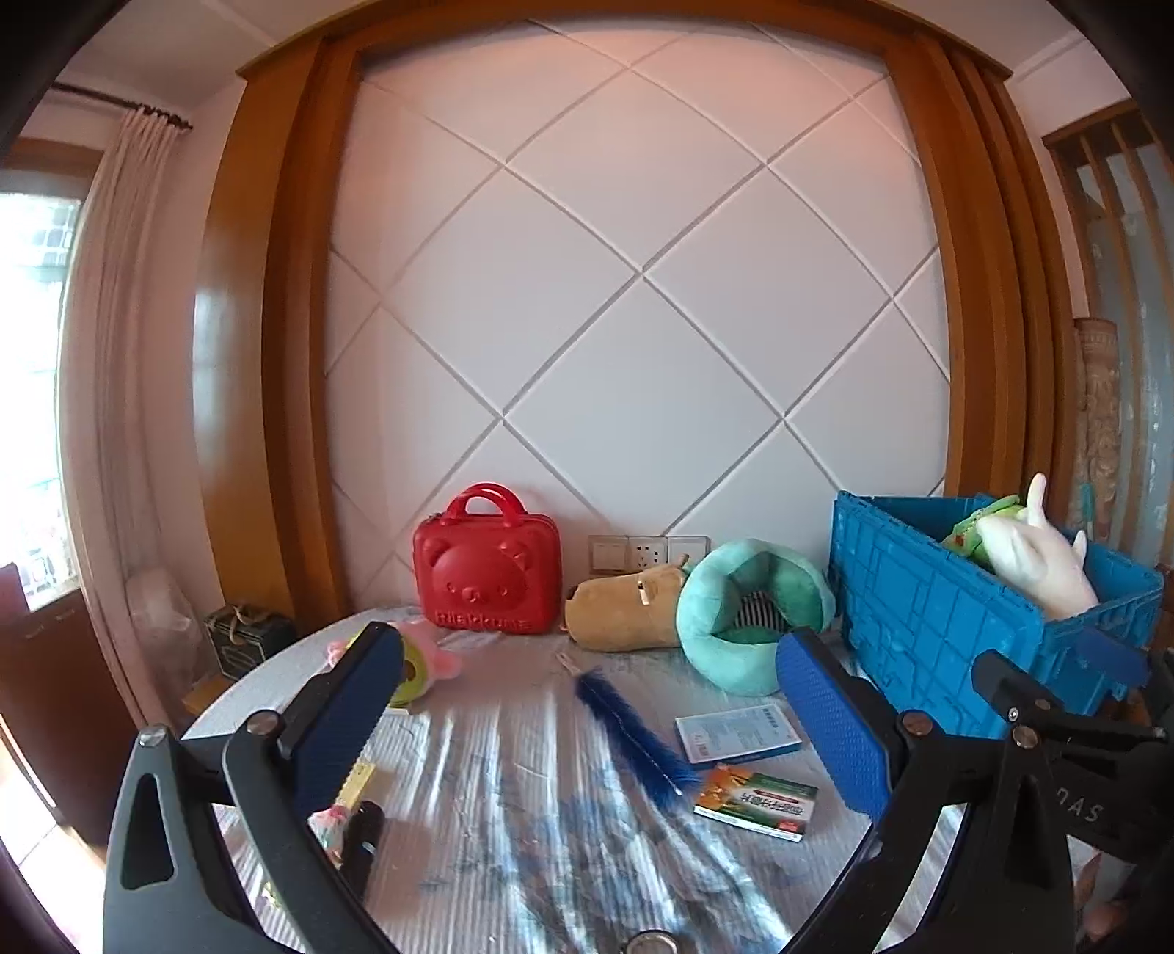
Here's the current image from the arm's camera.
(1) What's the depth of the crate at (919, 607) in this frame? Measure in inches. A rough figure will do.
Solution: ~18 inches
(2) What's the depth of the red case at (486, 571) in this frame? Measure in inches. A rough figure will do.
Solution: ~33 inches
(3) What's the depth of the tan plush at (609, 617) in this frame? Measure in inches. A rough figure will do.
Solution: ~32 inches
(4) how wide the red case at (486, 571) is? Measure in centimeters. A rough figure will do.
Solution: ~30 centimeters
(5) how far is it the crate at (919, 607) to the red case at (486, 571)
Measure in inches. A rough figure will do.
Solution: ~29 inches
